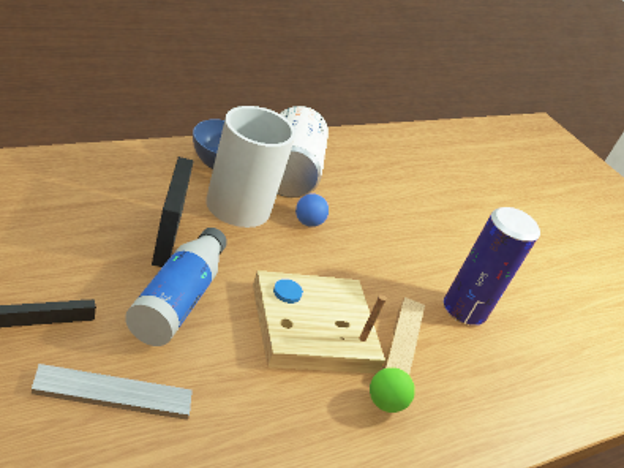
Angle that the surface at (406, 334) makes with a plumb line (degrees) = 90
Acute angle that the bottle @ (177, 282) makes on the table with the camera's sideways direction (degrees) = 72
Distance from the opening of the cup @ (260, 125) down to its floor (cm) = 10.9
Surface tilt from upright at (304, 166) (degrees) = 1
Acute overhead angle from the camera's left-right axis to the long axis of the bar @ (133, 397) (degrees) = 2
